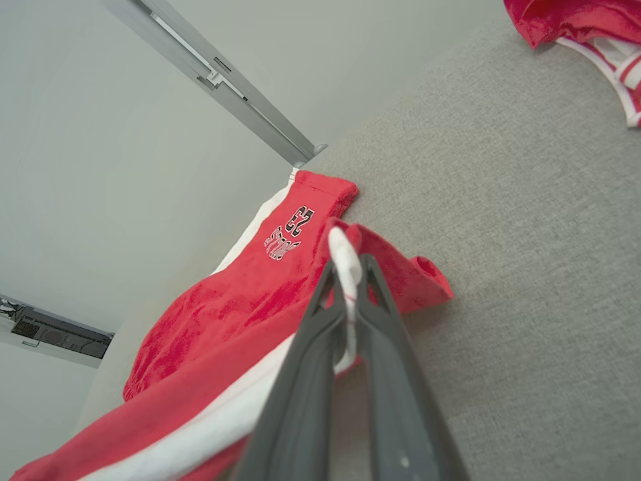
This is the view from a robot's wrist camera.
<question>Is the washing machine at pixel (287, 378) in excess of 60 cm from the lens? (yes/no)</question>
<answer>not in frame</answer>
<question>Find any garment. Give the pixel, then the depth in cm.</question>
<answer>(226, 314), 32 cm</answer>
